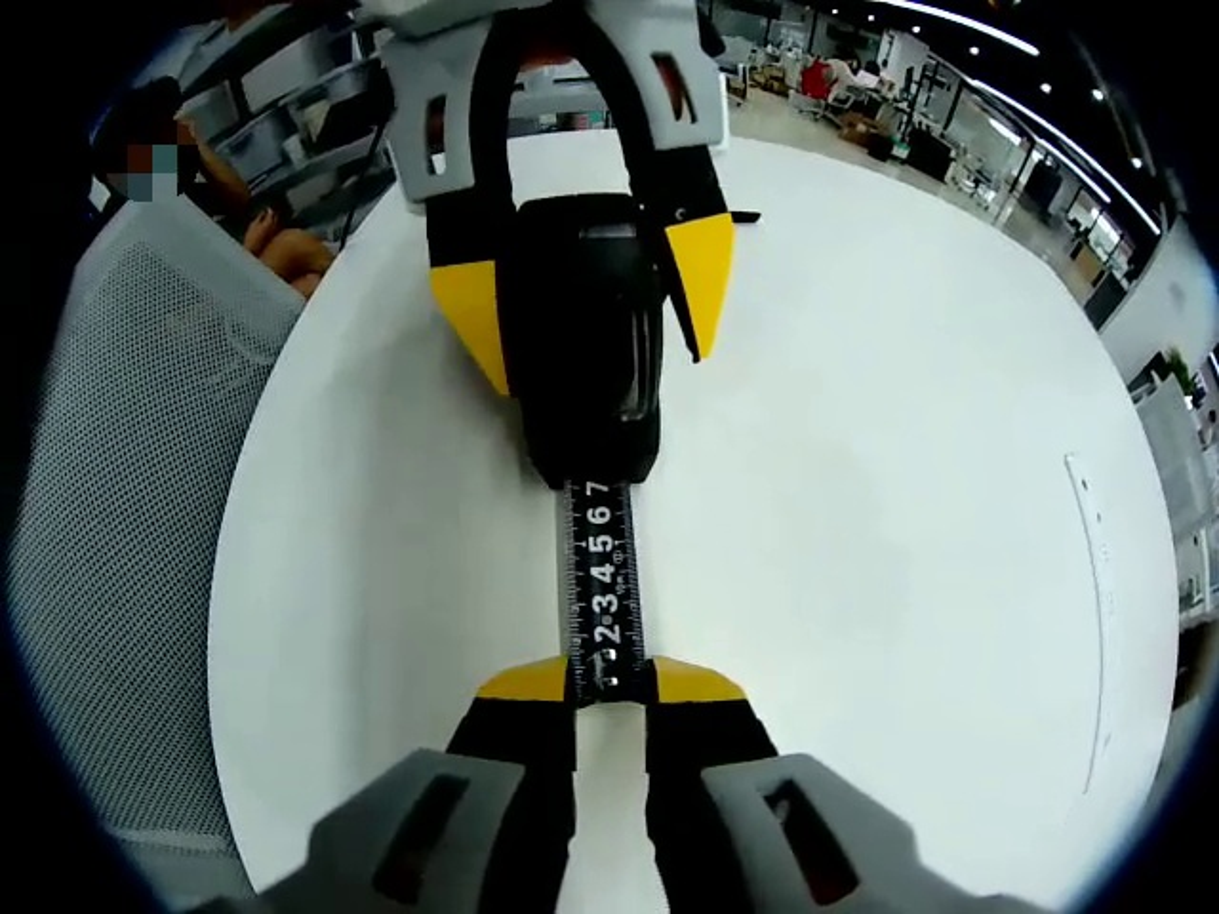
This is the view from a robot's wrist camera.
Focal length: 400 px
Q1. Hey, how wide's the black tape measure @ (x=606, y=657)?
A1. Somewhere near 22 mm.

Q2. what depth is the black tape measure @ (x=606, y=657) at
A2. Looks like 115 mm.

